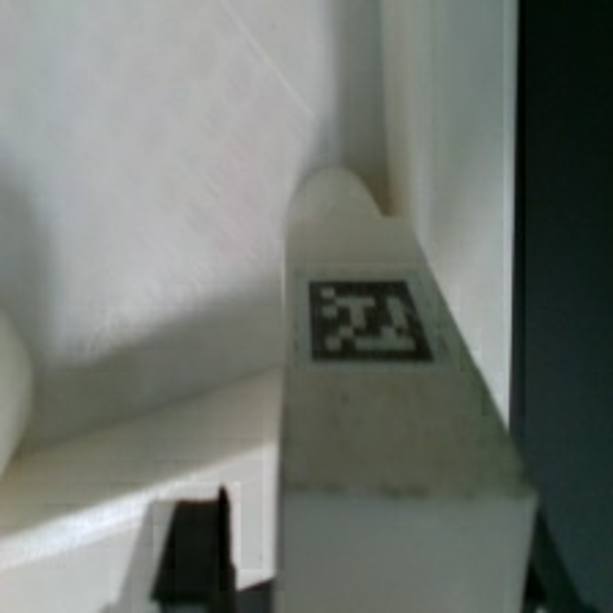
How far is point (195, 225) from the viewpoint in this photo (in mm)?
136

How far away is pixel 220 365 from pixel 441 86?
0.281 feet

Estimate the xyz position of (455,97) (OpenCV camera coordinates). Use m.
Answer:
(0.035, -0.028, 0.106)

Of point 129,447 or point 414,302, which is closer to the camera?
point 414,302

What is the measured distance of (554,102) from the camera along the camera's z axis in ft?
0.450

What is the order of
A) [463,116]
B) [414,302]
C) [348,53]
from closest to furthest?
1. [414,302]
2. [463,116]
3. [348,53]

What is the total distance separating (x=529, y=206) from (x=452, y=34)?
6.0 cm

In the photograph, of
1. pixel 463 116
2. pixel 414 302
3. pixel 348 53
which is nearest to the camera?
pixel 414 302

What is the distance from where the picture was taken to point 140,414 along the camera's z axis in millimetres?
148

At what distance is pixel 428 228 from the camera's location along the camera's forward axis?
0.113 meters

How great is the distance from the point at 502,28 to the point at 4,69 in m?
0.133

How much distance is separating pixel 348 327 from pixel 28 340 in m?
0.115

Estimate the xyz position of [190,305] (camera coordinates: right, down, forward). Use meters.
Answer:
(-0.039, 0.001, 0.141)

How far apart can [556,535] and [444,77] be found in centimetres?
13.1

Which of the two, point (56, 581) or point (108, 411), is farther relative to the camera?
point (108, 411)

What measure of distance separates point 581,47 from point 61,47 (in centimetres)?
15.4

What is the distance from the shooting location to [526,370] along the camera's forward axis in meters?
0.159

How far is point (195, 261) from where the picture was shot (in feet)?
0.453

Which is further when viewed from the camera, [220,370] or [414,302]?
[220,370]

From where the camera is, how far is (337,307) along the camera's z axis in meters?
0.081

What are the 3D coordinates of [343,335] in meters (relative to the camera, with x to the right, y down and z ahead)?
(0.006, 0.003, 0.076)

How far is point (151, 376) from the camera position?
0.145 m

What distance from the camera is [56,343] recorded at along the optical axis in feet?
0.460
